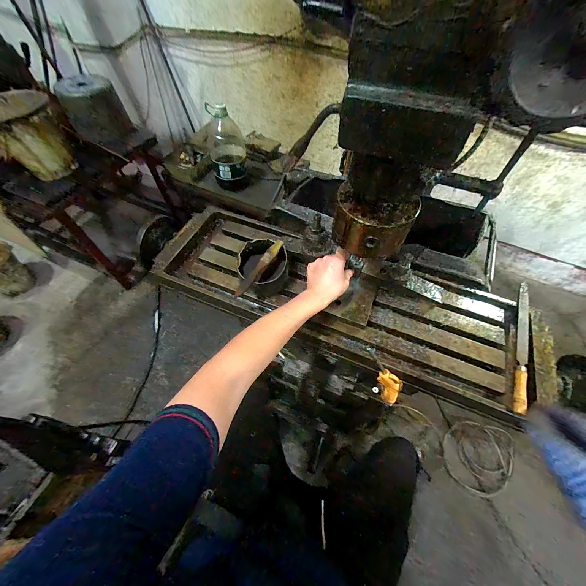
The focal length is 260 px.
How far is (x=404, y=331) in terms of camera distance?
50.2cm

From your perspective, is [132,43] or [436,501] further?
[132,43]

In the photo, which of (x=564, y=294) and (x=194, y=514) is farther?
(x=564, y=294)

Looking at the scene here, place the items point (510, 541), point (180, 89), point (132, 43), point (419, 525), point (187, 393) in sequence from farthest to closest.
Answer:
point (180, 89), point (132, 43), point (419, 525), point (510, 541), point (187, 393)

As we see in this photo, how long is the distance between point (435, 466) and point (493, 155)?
1.459 meters

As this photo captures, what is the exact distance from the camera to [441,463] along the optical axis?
1160 mm

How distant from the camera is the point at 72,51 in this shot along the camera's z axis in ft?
5.161

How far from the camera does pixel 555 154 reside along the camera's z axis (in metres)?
1.153

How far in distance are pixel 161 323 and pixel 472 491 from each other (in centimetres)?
166.6

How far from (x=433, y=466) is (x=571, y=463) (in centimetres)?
116.7

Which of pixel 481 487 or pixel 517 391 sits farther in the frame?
pixel 481 487

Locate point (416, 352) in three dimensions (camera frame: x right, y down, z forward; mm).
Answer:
(231, 110, 486)

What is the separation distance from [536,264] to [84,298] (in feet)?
9.026

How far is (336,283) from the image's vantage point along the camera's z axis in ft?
1.514

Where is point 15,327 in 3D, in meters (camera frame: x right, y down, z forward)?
(-1.436, 0.176, 1.344)

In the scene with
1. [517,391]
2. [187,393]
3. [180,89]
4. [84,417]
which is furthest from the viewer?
[180,89]

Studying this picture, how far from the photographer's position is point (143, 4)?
1.368 meters

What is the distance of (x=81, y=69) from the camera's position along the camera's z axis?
166.8 cm

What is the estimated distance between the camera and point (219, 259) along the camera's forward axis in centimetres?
62.3

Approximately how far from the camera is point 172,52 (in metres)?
1.571

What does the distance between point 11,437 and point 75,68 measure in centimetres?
220.4

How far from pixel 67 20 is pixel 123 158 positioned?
85.9 cm

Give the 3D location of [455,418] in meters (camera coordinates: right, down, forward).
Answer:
(0.724, 0.558, 1.160)
